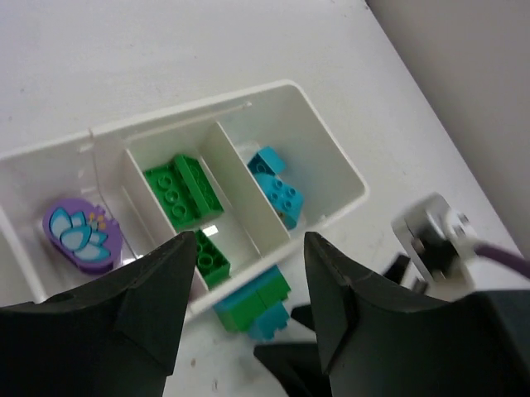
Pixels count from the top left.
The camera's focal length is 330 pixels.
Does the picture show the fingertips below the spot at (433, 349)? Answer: Nope.
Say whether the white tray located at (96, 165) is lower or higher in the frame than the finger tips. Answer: Higher.
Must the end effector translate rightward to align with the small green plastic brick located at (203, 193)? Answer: Nope.
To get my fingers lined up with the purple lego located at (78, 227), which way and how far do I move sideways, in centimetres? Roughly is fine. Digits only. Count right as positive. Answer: -14
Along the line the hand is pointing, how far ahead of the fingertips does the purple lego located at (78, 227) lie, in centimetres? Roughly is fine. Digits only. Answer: 6
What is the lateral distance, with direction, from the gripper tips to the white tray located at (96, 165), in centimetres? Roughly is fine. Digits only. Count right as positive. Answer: -12
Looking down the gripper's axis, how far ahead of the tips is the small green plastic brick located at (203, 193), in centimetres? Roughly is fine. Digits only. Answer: 12
